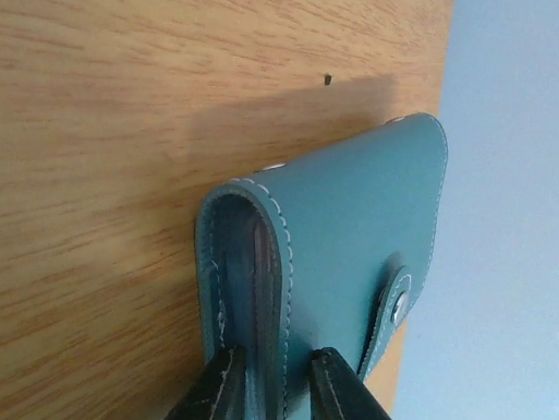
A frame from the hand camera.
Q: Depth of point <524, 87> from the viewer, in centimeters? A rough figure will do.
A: Close to 24 cm.
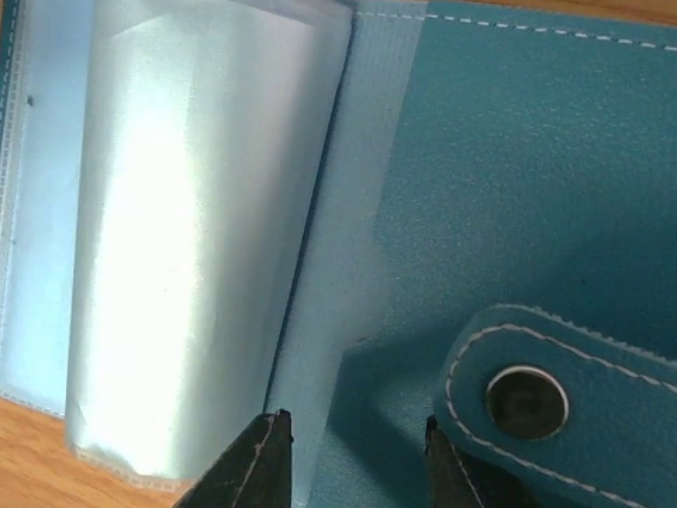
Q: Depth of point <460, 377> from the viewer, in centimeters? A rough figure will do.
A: Close to 8 cm.
